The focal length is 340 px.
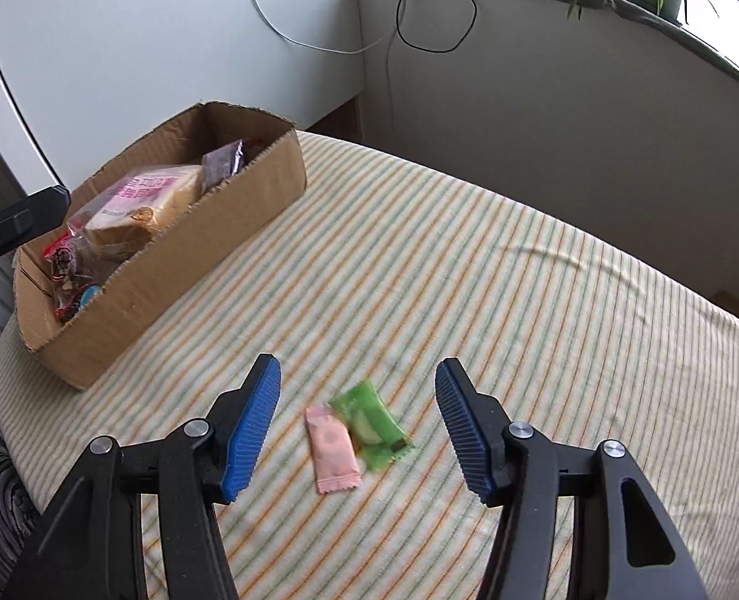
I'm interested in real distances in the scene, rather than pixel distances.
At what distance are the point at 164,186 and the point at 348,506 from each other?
9.91 inches

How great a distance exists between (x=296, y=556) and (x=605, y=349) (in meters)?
0.220

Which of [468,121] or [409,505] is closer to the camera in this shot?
[409,505]

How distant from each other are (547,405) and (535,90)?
1.773 feet

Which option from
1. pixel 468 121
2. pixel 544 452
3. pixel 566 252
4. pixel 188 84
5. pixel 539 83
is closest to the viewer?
pixel 544 452

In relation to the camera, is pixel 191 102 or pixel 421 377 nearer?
pixel 421 377

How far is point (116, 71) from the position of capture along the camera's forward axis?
9.23 inches

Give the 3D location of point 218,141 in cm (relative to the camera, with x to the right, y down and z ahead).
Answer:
(-16.6, -17.3, 31.7)

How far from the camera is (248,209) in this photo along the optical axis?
0.742 ft

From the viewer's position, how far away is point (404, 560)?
0.131m

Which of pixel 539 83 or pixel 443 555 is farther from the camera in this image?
pixel 539 83

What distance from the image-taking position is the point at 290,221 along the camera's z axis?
0.258m

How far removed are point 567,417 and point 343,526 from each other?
13.7 cm

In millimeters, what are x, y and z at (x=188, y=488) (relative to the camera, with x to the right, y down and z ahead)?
(-36, 40, 55)

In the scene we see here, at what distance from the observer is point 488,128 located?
0.565 metres

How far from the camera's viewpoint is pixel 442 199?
0.261m

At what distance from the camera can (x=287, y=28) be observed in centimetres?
40.4

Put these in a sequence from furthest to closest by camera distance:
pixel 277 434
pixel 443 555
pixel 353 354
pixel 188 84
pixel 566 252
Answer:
pixel 188 84 → pixel 566 252 → pixel 353 354 → pixel 277 434 → pixel 443 555

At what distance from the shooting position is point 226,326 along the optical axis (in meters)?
0.209

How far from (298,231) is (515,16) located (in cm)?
51.8

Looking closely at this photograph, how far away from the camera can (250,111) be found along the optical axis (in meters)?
0.253

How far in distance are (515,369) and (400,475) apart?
8.9cm

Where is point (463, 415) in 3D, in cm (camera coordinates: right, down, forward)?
(2.6, 3.2, 8.7)
